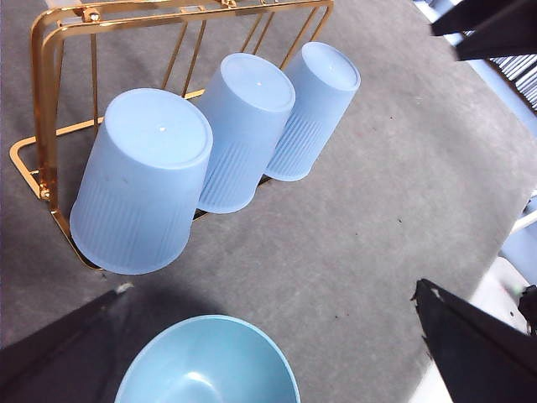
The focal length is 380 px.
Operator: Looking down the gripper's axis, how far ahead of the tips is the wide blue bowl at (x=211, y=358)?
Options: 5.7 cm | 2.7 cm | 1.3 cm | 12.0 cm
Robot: 12.0 cm
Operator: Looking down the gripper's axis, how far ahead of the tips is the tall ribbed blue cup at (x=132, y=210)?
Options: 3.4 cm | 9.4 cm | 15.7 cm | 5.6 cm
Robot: 9.4 cm
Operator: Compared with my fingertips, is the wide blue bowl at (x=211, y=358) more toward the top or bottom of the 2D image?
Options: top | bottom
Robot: bottom
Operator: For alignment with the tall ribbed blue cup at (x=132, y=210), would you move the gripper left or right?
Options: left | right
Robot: left
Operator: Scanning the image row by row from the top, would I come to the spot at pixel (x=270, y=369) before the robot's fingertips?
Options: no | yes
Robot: no
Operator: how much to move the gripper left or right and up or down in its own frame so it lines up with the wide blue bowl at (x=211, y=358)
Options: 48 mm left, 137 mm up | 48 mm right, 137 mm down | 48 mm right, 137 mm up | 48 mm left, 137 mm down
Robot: 48 mm left, 137 mm down
